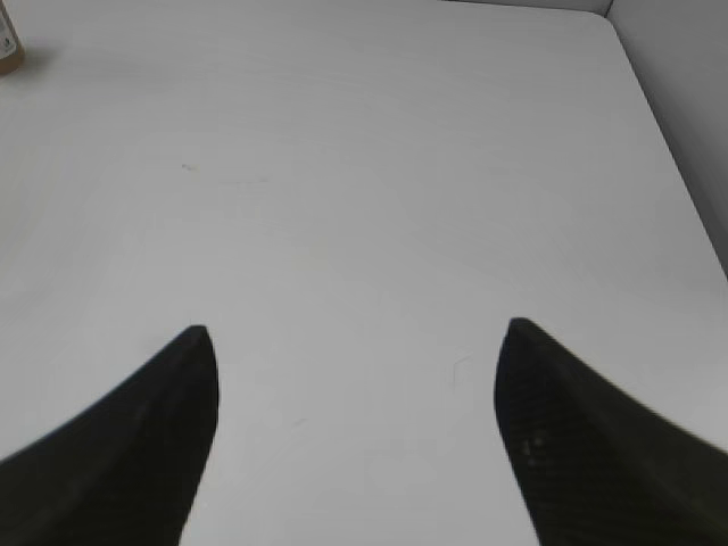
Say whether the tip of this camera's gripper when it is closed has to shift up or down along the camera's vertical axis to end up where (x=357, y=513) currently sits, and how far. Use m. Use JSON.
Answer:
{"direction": "down", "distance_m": 0.110}

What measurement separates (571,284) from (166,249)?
0.923 ft

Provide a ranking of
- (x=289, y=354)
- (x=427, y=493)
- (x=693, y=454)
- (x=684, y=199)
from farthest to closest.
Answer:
(x=684, y=199), (x=289, y=354), (x=427, y=493), (x=693, y=454)

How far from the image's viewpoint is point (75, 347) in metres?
0.338

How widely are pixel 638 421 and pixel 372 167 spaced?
38.0cm

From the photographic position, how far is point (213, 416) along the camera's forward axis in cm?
11.7

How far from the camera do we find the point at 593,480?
82 mm

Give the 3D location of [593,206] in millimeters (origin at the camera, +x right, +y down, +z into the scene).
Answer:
(177, -36, 438)

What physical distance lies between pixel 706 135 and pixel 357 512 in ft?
1.381

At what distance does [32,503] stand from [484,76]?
0.531 metres

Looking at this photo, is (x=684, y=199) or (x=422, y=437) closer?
(x=422, y=437)

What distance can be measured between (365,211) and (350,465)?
0.186 metres

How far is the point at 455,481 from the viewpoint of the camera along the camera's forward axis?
0.304m

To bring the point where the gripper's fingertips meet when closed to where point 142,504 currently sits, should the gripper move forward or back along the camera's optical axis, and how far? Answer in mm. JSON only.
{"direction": "back", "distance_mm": 41}

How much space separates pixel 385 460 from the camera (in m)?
0.309

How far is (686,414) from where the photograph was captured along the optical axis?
0.337 m

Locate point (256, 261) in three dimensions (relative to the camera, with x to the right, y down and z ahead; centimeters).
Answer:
(-7.6, 0.6, 38.5)

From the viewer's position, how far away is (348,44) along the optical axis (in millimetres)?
551

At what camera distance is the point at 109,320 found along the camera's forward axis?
0.350m

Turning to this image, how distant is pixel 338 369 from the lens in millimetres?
340

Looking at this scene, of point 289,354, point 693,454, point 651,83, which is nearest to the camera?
point 693,454

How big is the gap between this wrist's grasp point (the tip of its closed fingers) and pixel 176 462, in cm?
4.2

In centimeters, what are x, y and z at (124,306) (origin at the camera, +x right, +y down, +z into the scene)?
(-15.4, 3.5, 35.7)

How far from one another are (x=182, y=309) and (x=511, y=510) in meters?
0.226

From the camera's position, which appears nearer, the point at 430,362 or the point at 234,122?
the point at 430,362

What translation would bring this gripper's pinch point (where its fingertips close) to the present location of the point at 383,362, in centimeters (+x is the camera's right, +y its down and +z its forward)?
(1.2, 4.3, 22.4)

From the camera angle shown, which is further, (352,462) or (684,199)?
(684,199)
